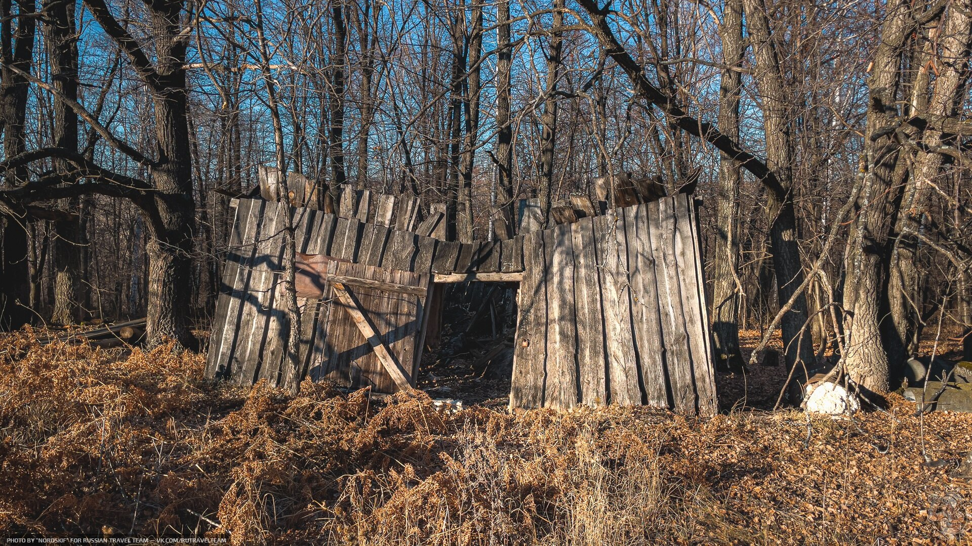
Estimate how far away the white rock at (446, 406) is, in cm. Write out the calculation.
Endpoints: (432, 405), (463, 406)
True size ~ 33.3 cm
Size in pixels = sqrt((463 - 432)**2 + (406 - 405)**2) = 31 px
Focal length ~ 580 px
Depth = focal length * true size / size in pixels = 580 * 33.3 / 31 = 623.0 cm
